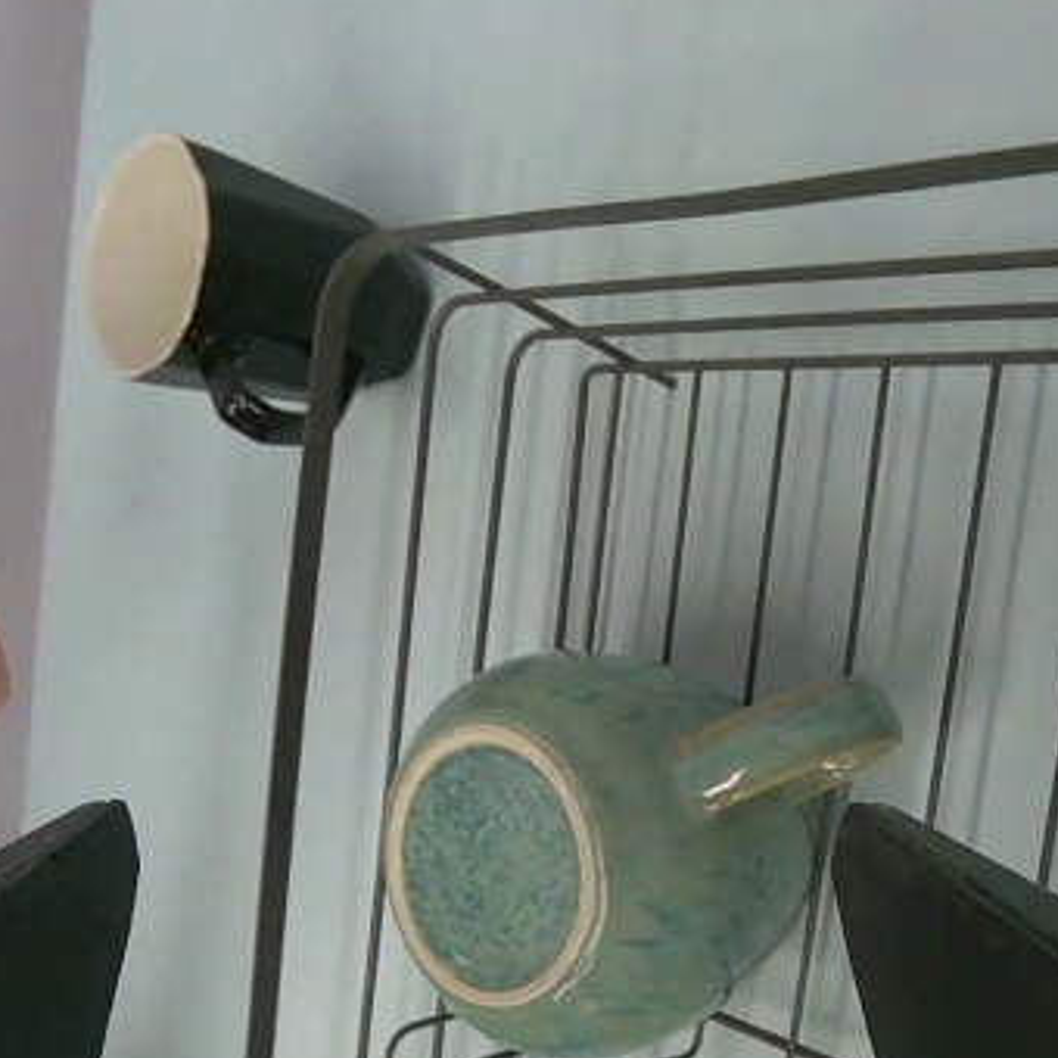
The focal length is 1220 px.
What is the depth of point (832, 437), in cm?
35.2
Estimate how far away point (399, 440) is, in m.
0.49
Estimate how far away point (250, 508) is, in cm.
56.4
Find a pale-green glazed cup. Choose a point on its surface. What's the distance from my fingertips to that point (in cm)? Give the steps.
Where the fingertips would meet: at (483, 826), depth ~ 14.9 cm
Pale-green glazed cup: at (574, 869), depth ~ 28.5 cm
Ahead = object depth - fingertip depth = 28.5 - 14.9 = 13.6 cm
Right of the fingertips ~ 2.0 cm
Down from the fingertips ~ 2.5 cm
Total distance = sqrt(ahead**2 + right**2 + down**2) = sqrt(13.6**2 + 2.0**2 + 2.5**2) = 14.0 cm
